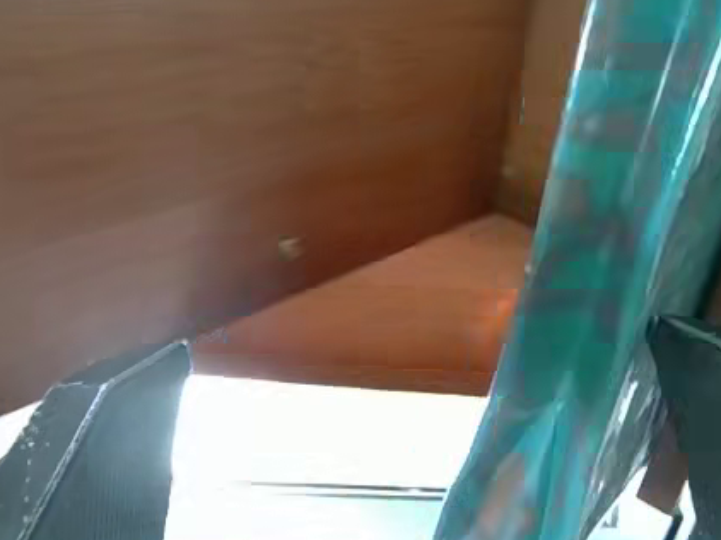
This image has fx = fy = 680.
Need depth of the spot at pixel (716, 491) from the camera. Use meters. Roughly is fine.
0.08 meters
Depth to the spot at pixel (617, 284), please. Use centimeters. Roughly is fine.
9 centimeters
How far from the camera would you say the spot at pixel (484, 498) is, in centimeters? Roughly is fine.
11 centimeters
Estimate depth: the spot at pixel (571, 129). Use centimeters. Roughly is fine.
9 centimeters
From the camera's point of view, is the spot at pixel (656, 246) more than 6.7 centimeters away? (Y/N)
Y
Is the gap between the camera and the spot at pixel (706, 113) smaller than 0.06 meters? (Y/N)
N
